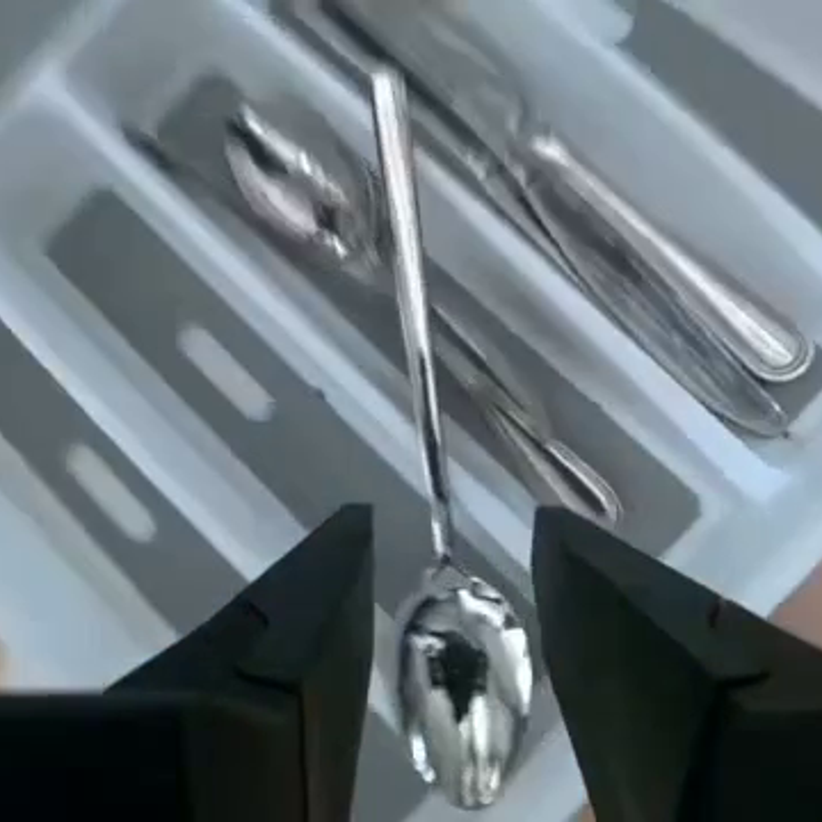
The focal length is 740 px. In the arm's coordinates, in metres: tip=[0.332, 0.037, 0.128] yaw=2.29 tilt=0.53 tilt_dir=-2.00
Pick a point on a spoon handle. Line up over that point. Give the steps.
Spoon handle: at (437, 487)
Where the gripper would land: (521, 516)
Error right in the picture ≈ -0.027 m
Error up in the picture ≈ 0.009 m
Picture right, in the arm's axes = (cos(yaw), sin(yaw)) = (cos(2.29), sin(2.29)) = (-0.659, 0.752)
Picture up, in the arm's axes = (-sin(yaw), cos(yaw)) = (-0.752, -0.659)
Move = error right · picture right + error up · picture up = -0.027 · (-0.659, 0.752) + 0.009 · (-0.752, -0.659) = (0.011, -0.026) m
Target = tip + move = (0.332, 0.037) + (0.011, -0.026) = (0.343, 0.011) m
Length of the move = √(0.011² + (-0.026)²) = 0.028 m
Already lined up (within 0.02 m)? 0.028 ≥ 0.02, so no
